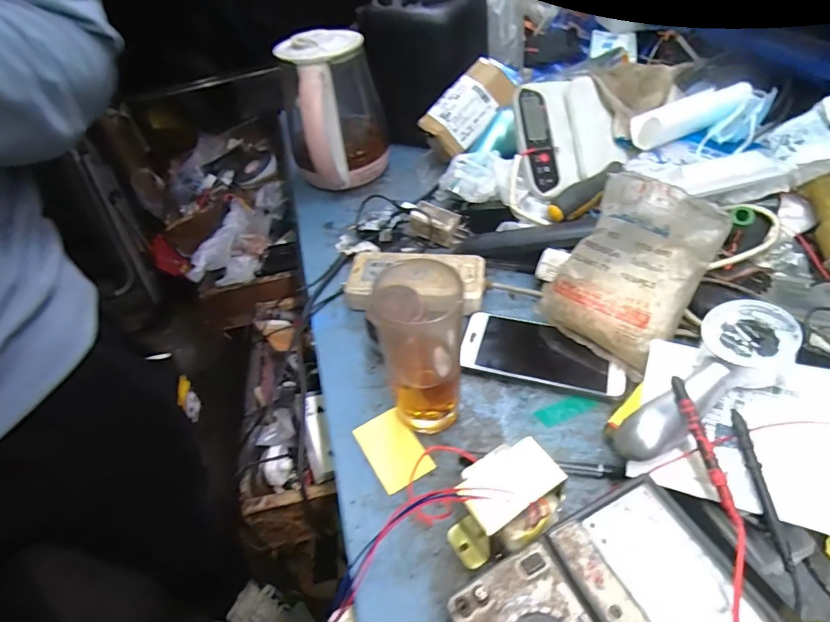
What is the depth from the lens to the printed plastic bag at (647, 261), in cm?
42.6
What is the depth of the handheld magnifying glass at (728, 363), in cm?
35.4
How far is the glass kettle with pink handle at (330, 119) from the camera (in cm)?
65.0
